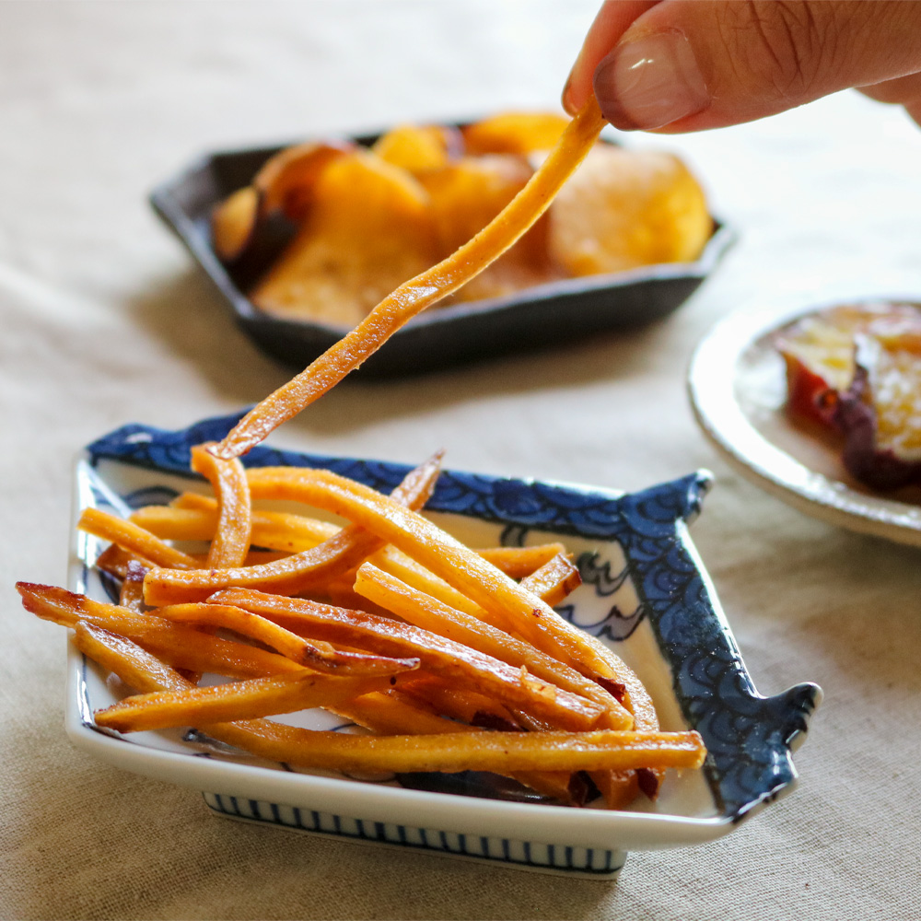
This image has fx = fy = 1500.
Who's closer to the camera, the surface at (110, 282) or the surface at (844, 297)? the surface at (844, 297)
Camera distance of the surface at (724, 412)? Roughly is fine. 318 mm
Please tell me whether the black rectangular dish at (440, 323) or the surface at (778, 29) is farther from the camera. the black rectangular dish at (440, 323)
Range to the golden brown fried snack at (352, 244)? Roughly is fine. 387 mm
